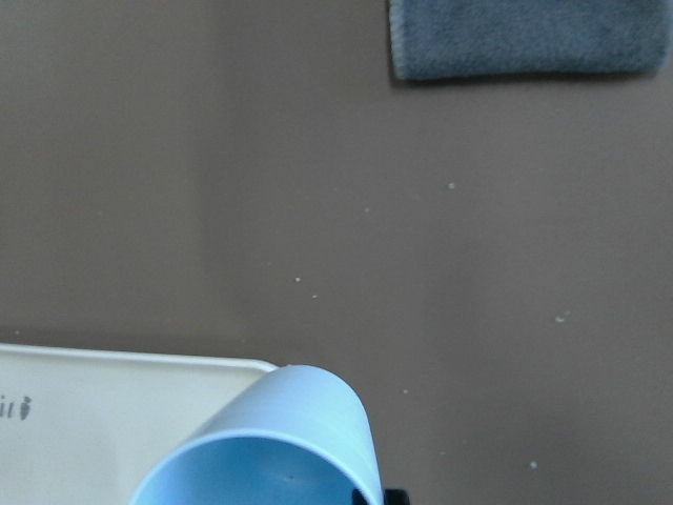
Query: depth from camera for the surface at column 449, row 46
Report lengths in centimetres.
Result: 22.8 centimetres
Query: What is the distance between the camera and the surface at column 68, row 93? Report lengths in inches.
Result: 11.4 inches
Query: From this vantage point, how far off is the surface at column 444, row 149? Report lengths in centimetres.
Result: 24.5 centimetres
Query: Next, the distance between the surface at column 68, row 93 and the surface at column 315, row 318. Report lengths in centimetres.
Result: 19.9 centimetres
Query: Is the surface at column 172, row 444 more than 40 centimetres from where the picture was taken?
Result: No
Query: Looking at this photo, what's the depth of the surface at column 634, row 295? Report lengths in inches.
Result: 9.1 inches
